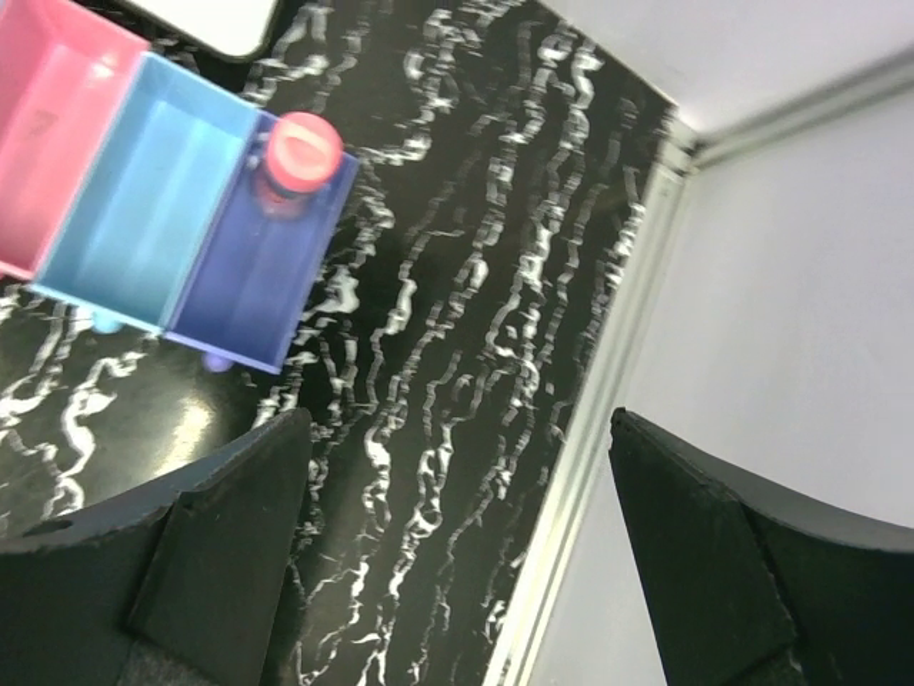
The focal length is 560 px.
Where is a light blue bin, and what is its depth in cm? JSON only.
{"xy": [122, 257], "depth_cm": 40.7}
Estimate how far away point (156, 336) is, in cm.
42.0
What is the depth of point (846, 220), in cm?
47.4
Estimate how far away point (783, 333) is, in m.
0.489
